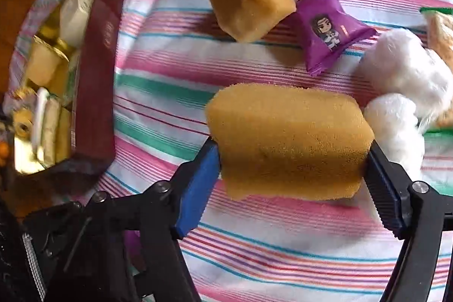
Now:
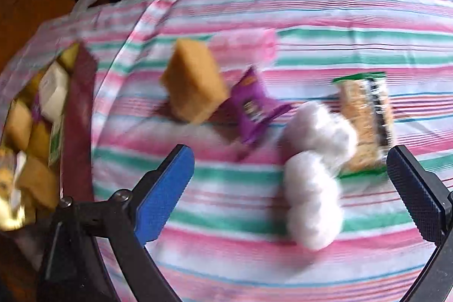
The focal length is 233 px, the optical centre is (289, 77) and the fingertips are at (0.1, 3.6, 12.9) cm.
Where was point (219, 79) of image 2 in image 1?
out of view
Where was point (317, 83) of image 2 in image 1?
[400, 10]
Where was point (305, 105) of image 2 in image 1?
[393, 33]
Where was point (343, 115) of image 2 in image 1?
[436, 54]
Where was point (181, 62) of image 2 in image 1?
out of view
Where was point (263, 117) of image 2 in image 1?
[337, 42]
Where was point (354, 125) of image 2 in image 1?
[450, 69]
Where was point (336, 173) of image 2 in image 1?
[427, 129]
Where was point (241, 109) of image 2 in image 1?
[310, 27]
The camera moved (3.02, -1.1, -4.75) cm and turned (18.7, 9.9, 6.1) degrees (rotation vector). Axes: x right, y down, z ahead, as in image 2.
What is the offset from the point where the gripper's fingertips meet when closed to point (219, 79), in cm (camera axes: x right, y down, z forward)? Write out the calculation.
Match in image 1: out of view, so can't triangulate
Estimated depth ≈ 20.6 cm
Right of the camera ≈ -6.4 cm
Down from the camera ≈ 0.1 cm
Offset = (right, down, depth) - fingertips = (-6.4, 0.1, 20.6) - (0.1, 3.6, 12.9) = (-6.5, -3.5, 7.7) cm
Would the fingertips close on that exact spot? no
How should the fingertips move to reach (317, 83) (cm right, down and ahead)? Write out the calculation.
Match in image 1: (400, 10)
Lens distortion: too large to triangulate
Estimated depth ≈ 25.5 cm
Right of the camera = (x - centre x) * depth / focal length = (317 - 289) * 25.5 / 233 = 3.1 cm
Down from the camera = (y - centre y) * depth / focal length = (83 - 77) * 25.5 / 233 = 0.7 cm
Offset = (right, down, depth) - fingertips = (3.1, 0.7, 25.5) - (0.1, 3.6, 12.9) = (3.0, -2.9, 12.6) cm
Would the fingertips close on that exact spot? no
